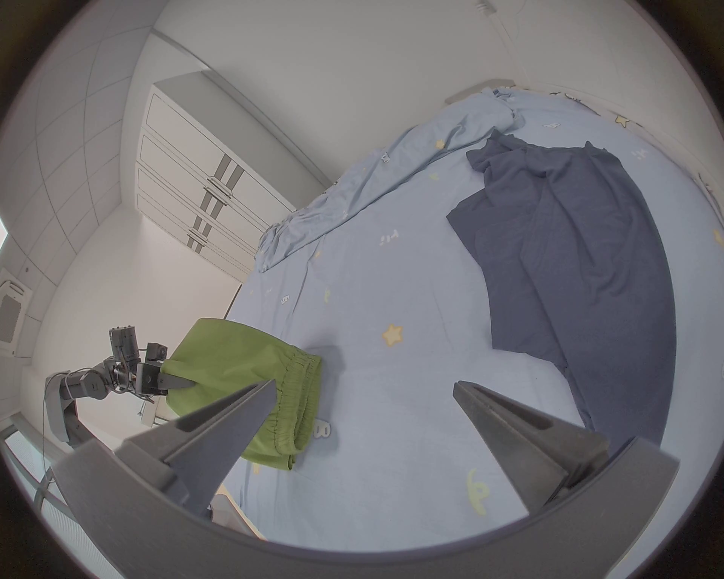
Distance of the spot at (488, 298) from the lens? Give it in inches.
8.9 in
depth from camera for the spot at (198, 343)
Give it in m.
0.272 m
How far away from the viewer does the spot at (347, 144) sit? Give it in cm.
133.0 cm
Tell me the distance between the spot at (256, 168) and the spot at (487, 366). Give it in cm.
154.8 cm
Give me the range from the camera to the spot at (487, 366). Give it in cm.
18.8 cm
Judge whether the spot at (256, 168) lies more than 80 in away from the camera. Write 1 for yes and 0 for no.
0
